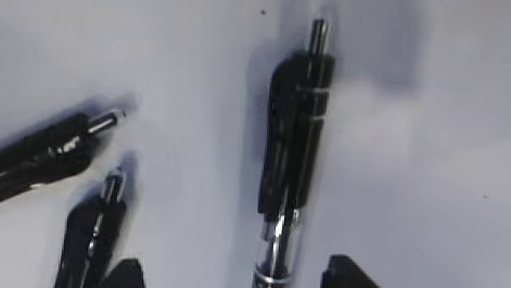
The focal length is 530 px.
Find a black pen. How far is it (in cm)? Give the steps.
Location: (93, 224)
Edge pixels: (64, 241), (111, 256)
Apparent size = √((111 - 64)² + (256 - 241)²) = 49 px
Real size ≈ 1.5 cm
Distance from the camera = focal length × real size / apparent size = 530 × 1.5 / 49 = 16.2 cm
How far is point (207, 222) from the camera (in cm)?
16.5
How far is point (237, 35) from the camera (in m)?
0.145
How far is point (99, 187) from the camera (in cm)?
16.3
